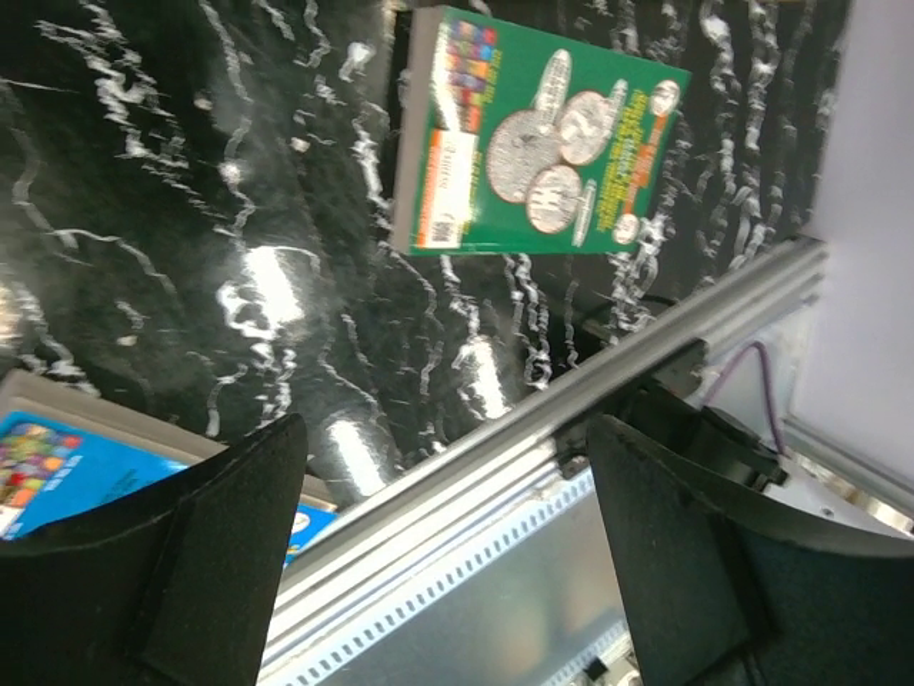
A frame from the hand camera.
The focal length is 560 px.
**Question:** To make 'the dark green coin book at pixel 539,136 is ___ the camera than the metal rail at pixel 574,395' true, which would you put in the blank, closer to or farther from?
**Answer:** closer to

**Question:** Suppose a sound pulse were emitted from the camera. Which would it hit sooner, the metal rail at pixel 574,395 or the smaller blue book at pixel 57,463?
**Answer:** the smaller blue book

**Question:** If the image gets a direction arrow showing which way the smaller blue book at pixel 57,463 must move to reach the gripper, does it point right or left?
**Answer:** right

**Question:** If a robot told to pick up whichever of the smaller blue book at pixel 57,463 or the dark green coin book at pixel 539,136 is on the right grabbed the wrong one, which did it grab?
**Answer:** the smaller blue book

